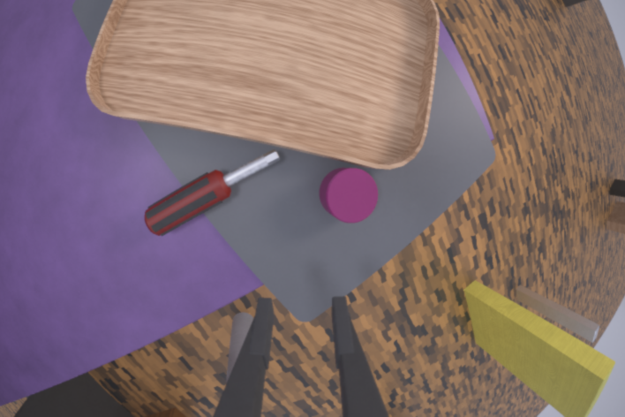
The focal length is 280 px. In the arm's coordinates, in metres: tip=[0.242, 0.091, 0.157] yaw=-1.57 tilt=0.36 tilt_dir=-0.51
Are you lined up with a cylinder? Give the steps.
Cylinder: pixel (349, 194)
Where the gripper would land: (284, 251)
Offset right in the picture ~ 0.050 m
Offset up in the picture ~ 0.050 m
Picture right, in the arm's axes = (cos(yaw), sin(yaw)) = (cos(-1.57), sin(-1.57)) = (0.001, -1.000)
Picture up, in the arm's axes = (-sin(yaw), cos(yaw)) = (1.000, 0.001)
Move = offset right * picture right + offset up * picture up = 0.050 * (0.001, -1.000) + 0.050 * (1.000, 0.001) = (0.050, -0.050) m
Goal = tip + move = (0.242, 0.091) + (0.050, -0.050) = (0.292, 0.041) m
Distance to move = sqrt(0.050**2 + (-0.050)**2) = 0.071 m
Lined up (within 0.02 m)? 0.071 >= 0.02, so no
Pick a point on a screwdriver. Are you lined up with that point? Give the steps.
Screwdriver: pixel (199, 195)
Where the gripper would land: (284, 251)
Offset right in the picture ~ -0.064 m
Offset up in the picture ~ 0.054 m
Picture right, in the arm's axes = (cos(yaw), sin(yaw)) = (cos(-1.57), sin(-1.57)) = (0.001, -1.000)
Picture up, in the arm's axes = (-sin(yaw), cos(yaw)) = (1.000, 0.001)
Move = offset right * picture right + offset up * picture up = -0.064 * (0.001, -1.000) + 0.054 * (1.000, 0.001) = (0.054, 0.064) m
Goal = tip + move = (0.242, 0.091) + (0.054, 0.064) = (0.296, 0.155) m
Distance to move = sqrt(0.054**2 + 0.064**2) = 0.084 m
Lined up (within 0.02 m)? 0.084 >= 0.02, so no
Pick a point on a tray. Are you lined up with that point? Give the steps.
Tray: pixel (275, 69)
Where the gripper would land: (284, 251)
Offset right in the picture ~ -0.003 m
Offset up in the picture ~ 0.155 m
Picture right, in the arm's axes = (cos(yaw), sin(yaw)) = (cos(-1.57), sin(-1.57)) = (0.001, -1.000)
Picture up, in the arm's axes = (-sin(yaw), cos(yaw)) = (1.000, 0.001)
Move = offset right * picture right + offset up * picture up = -0.003 * (0.001, -1.000) + 0.155 * (1.000, 0.001) = (0.155, 0.003) m
Goal = tip + move = (0.242, 0.091) + (0.155, 0.003) = (0.397, 0.094) m
Distance to move = sqrt(0.155**2 + 0.003**2) = 0.155 m
Lined up (within 0.02 m)? 0.155 >= 0.02, so no
